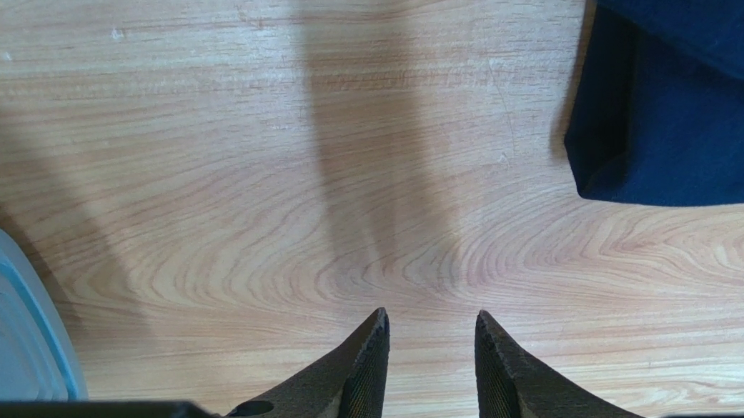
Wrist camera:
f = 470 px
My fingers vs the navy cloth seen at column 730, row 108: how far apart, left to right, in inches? I'd say 3.0 inches to the right.
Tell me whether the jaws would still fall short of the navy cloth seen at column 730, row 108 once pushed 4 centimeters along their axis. Nope.
